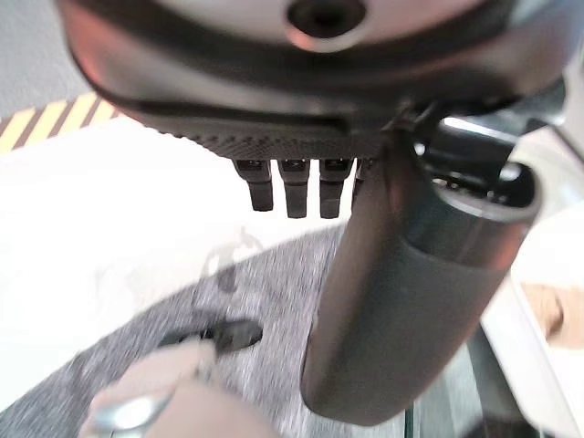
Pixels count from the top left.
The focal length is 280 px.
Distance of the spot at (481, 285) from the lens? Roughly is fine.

roughly 2 inches

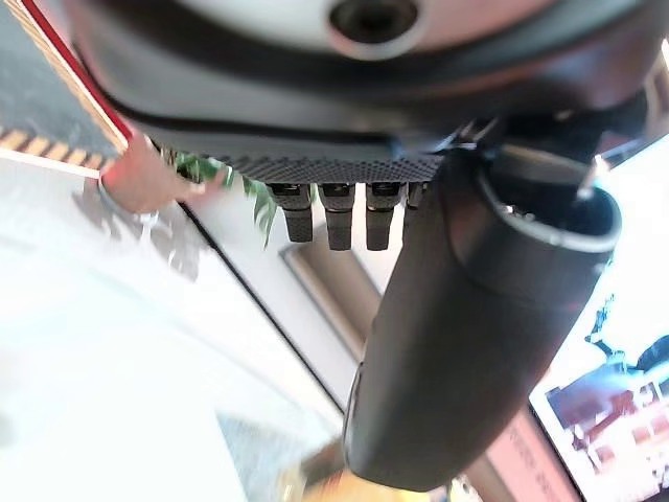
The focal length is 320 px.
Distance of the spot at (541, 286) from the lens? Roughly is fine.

roughly 2 inches

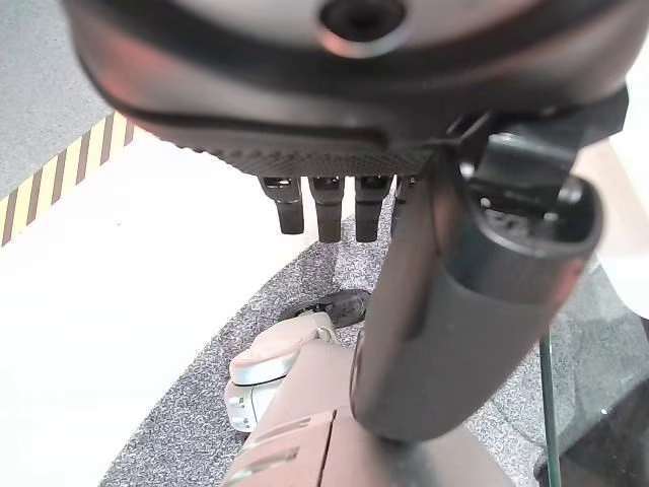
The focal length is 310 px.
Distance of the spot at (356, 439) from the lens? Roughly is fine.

roughly 4 inches

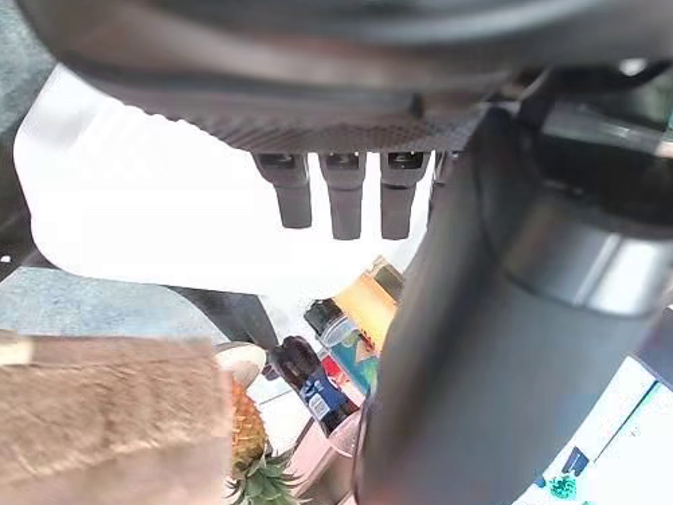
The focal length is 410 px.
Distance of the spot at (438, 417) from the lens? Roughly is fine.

roughly 3 inches

